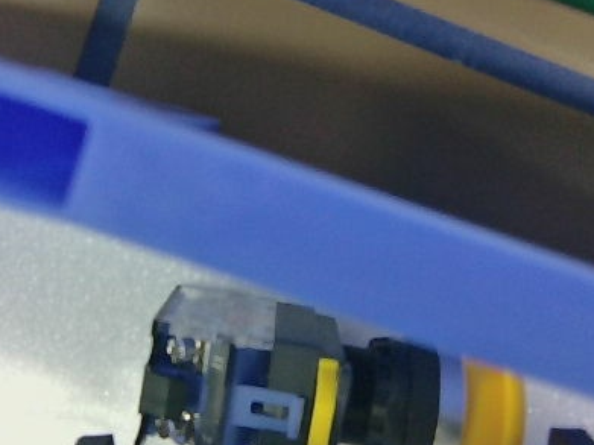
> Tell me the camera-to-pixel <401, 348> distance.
0.157 metres
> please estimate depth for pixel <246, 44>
0.195 metres
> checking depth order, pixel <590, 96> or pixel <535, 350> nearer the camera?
Pixel <535, 350>
